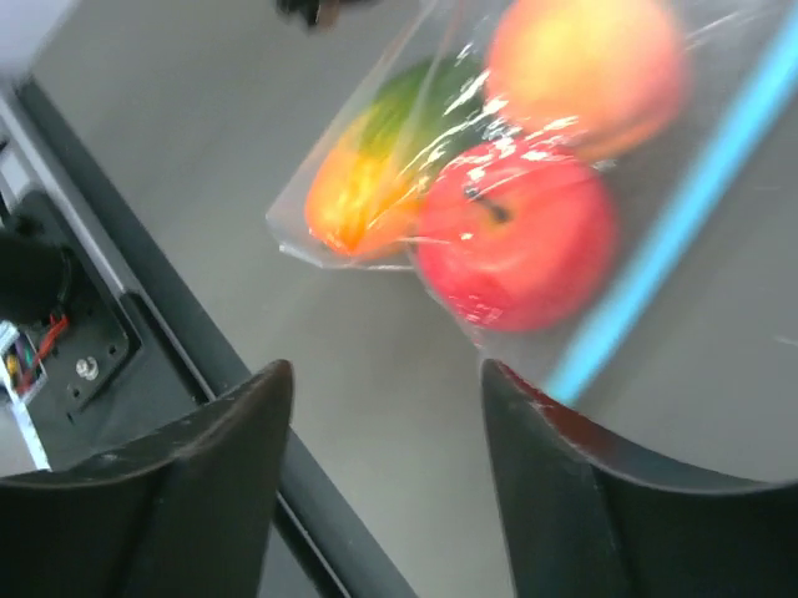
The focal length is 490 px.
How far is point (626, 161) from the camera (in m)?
0.23
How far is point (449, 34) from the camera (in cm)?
28.7
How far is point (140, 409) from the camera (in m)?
0.31
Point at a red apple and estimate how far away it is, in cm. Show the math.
Pixel: (519, 231)
Edge pixels: (417, 231), (614, 239)
Size in the image = √((614 - 417)² + (239 - 231)²) = 197 px
Actual size ≈ 8.0 cm
Depth = focal length × actual size / size in the image = 490 × 8.0 / 197 = 19.9 cm
